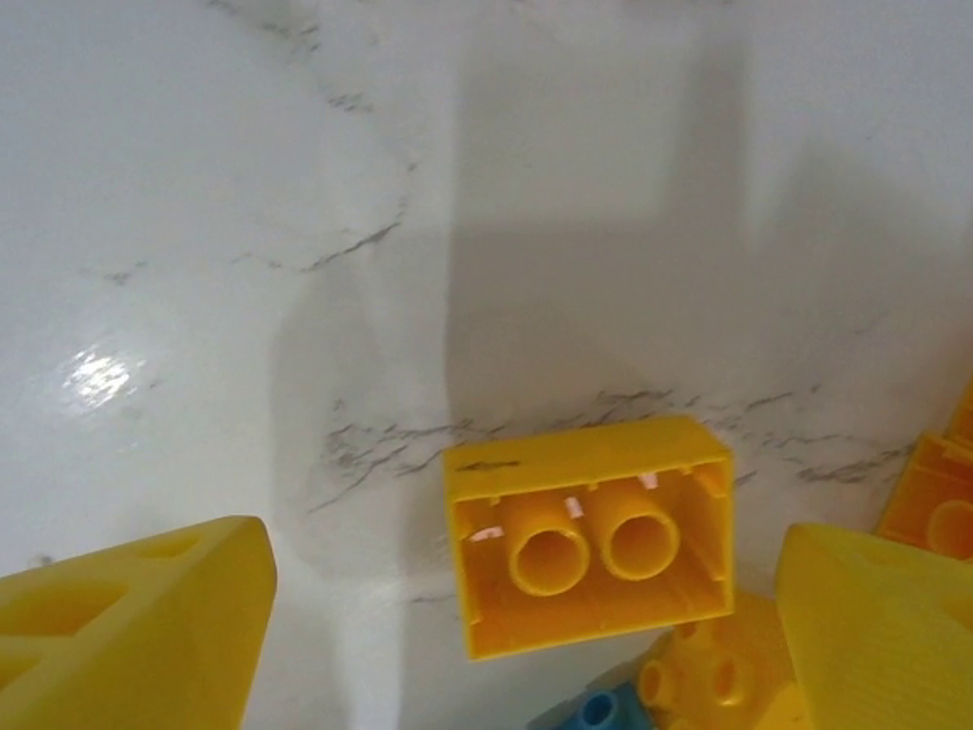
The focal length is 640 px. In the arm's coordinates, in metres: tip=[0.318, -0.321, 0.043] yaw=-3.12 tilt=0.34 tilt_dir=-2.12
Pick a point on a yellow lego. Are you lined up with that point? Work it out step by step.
Yellow lego: at (592, 533)
Spot straight below the gripper: (514, 521)
Gap right in the image ≈ 0.014 m
Gap up in the image ≈ -0.005 m
Image right, in the arm's axes = (cos(yaw), sin(yaw)) = (cos(-3.12), sin(-3.12)) = (-1.000, -0.022)
Image up, in the arm's axes = (-sin(yaw), cos(yaw)) = (0.022, -1.000)
Move = gap right × image right + gap up × image up = 0.014 × (-1.000, -0.022) + (-0.005) × (0.022, -1.000) = (-0.014, 0.005) m
Target = tip + move = (0.318, -0.321) + (-0.014, 0.005) = (0.304, -0.316) m
Distance to move = √((-0.014)² + 0.005²) = 0.015 m
Lined up (within 0.02 m)? 0.015 < 0.02, so yes
